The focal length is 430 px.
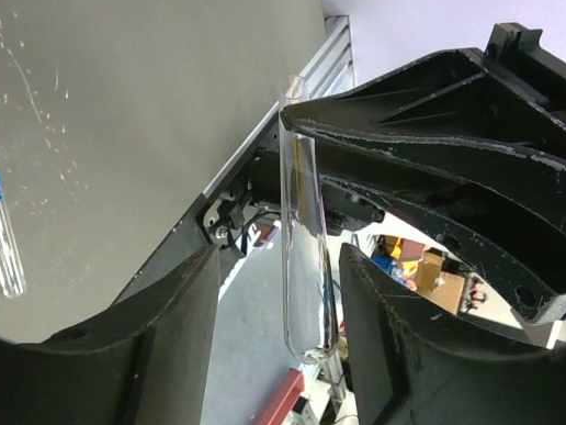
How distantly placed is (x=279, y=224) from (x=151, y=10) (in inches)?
12.63

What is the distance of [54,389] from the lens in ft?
0.160

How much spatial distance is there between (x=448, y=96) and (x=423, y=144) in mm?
31

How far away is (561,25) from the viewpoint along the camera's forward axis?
52.5cm

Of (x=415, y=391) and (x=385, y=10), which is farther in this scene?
(x=385, y=10)

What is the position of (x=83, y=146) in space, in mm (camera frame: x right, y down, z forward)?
(-139, -46, 295)

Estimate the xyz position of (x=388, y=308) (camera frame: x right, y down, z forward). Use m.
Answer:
(0.022, 0.020, 0.089)

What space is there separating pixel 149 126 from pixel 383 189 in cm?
23.6

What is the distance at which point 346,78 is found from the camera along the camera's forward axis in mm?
685

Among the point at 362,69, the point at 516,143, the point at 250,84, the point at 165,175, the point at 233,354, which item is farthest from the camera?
the point at 362,69

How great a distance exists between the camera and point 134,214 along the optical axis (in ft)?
1.156

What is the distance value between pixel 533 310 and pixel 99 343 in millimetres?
146

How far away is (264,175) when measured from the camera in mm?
463

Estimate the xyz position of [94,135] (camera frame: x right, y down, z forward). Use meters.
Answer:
(-0.134, -0.055, 0.301)

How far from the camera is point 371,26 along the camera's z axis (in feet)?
2.097

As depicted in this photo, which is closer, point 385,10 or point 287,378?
point 385,10

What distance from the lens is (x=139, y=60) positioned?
12.62 inches

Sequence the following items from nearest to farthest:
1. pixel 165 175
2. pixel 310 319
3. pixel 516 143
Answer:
pixel 310 319 → pixel 516 143 → pixel 165 175

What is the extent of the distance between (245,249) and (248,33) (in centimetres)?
24.0

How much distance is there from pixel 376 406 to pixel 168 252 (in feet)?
1.092

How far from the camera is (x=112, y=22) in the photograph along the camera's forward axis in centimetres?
29.1

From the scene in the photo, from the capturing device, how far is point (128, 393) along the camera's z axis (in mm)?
63

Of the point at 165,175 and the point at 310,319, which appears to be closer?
the point at 310,319
